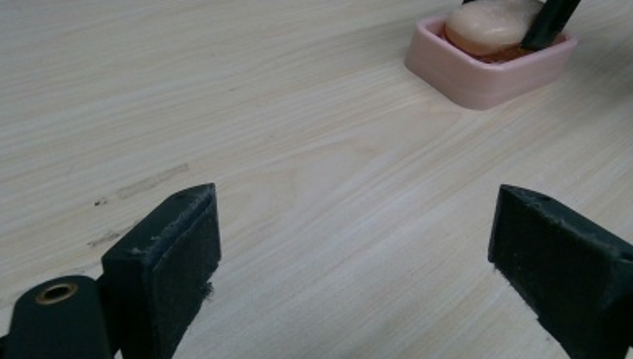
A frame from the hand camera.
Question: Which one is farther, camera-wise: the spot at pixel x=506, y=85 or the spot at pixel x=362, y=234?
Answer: The spot at pixel x=506, y=85

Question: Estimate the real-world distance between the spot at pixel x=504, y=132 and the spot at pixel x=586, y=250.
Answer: 20.6cm

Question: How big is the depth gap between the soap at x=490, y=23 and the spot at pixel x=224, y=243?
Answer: 8.1cm

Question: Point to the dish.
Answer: x=490, y=66

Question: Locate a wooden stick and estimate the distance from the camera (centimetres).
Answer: Not visible

